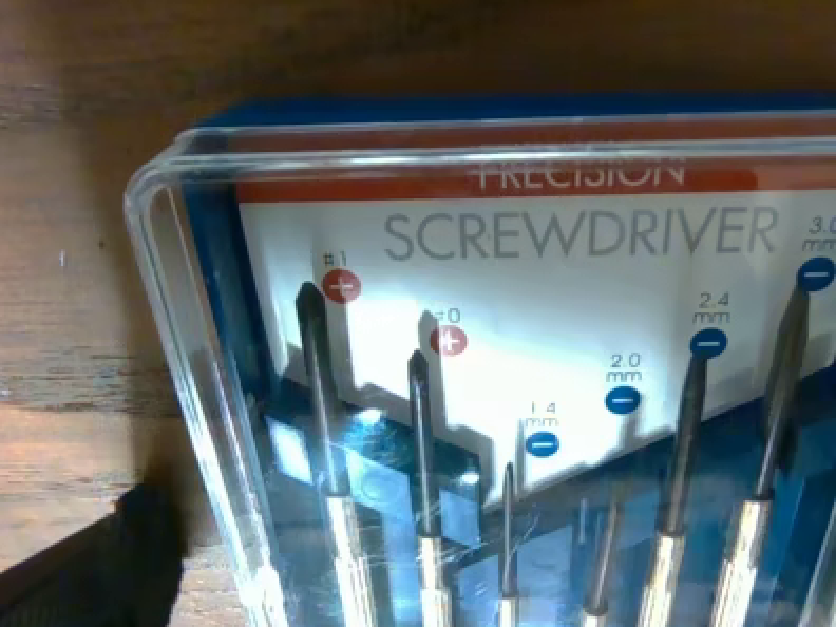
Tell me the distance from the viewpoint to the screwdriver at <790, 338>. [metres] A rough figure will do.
0.08 metres
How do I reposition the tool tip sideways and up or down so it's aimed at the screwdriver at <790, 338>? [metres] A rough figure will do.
0.03 metres to the right; 0.04 metres up
